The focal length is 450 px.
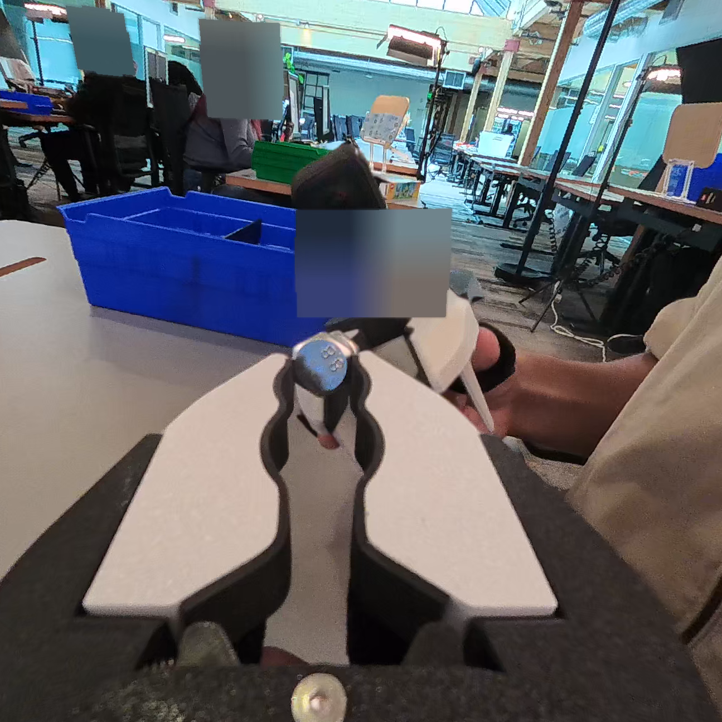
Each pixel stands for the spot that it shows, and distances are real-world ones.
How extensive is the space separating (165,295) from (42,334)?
120 millimetres

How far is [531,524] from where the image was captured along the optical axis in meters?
0.07

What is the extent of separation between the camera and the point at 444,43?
95.31 inches

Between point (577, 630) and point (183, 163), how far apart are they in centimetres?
246.9

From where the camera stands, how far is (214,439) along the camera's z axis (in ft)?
0.29

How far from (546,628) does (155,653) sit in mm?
52

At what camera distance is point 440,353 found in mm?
157

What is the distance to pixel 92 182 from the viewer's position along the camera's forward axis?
3.54 meters

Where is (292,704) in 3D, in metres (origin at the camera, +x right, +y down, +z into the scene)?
(-0.008, 0.038, 0.046)

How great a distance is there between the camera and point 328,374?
12.8 centimetres

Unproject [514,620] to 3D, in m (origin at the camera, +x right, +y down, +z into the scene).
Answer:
(0.021, 0.036, 0.061)

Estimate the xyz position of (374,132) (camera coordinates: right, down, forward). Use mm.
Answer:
(50, -1223, 2549)

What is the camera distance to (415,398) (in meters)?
0.11

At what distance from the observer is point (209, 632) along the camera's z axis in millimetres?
55

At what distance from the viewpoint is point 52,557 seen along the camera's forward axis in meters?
0.06
